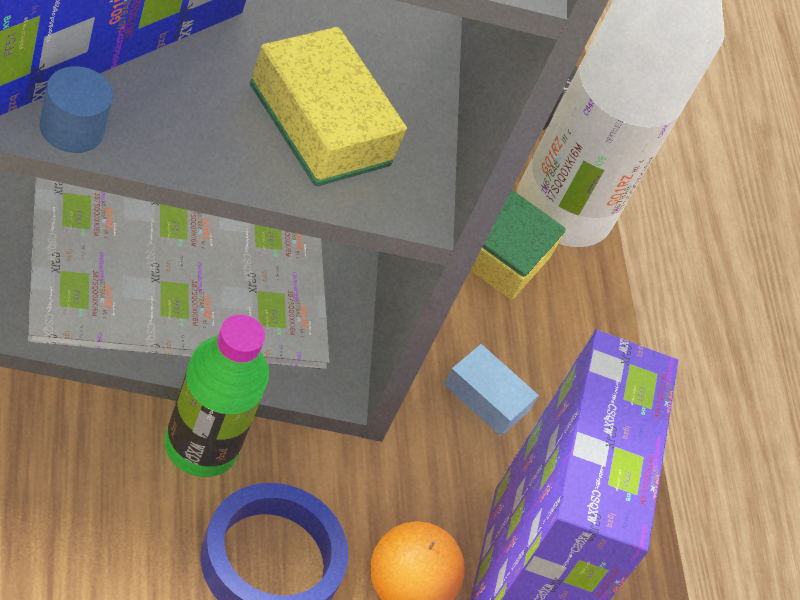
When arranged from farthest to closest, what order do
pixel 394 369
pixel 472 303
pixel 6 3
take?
pixel 472 303, pixel 394 369, pixel 6 3

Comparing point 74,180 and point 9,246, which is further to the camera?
point 9,246

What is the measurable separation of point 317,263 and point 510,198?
0.598ft

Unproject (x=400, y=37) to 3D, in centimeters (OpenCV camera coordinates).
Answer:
(0.0, -18.5, 130.6)

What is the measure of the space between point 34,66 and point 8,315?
0.253 meters

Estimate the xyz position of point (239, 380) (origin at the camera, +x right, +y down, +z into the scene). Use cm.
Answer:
(-10.7, 5.4, 124.2)

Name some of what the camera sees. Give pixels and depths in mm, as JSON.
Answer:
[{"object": "book", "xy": [168, 278], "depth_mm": 1386}, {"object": "cylinder", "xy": [75, 109], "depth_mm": 1137}]

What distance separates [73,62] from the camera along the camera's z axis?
3.857ft

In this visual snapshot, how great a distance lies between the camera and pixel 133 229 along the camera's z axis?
4.606 ft

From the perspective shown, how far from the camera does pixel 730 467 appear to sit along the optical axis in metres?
2.667

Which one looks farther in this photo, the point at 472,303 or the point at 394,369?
the point at 472,303

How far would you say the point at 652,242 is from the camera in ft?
9.466

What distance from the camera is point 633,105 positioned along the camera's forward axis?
1.418m

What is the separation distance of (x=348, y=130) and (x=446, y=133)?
4.00 inches

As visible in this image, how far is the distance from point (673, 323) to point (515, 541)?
5.261 feet

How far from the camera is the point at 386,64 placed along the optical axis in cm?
128.7

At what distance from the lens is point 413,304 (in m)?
1.293

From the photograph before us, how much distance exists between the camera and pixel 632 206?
114.92 inches
